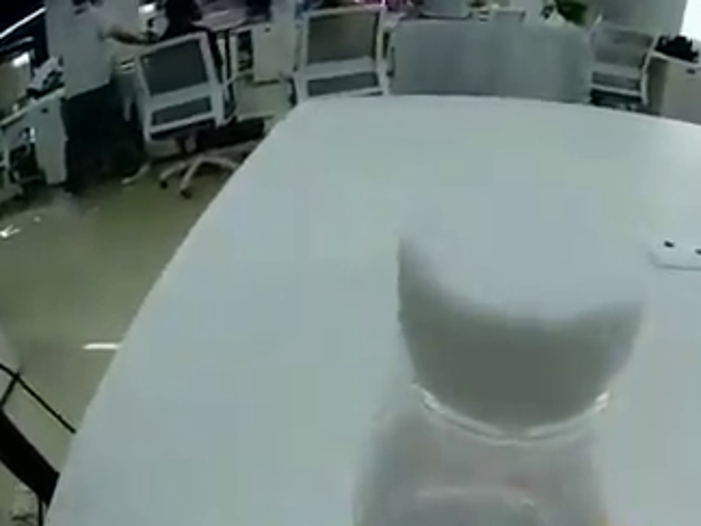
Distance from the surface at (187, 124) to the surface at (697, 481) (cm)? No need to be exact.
264 centimeters.
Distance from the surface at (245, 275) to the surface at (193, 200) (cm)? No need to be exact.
235 centimeters.
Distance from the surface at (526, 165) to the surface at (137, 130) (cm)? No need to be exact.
316 centimeters.
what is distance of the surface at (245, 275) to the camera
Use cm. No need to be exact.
38 centimeters.
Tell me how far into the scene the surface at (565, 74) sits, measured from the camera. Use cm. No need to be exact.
92 centimeters.
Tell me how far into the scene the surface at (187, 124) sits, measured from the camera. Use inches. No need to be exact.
94 inches.
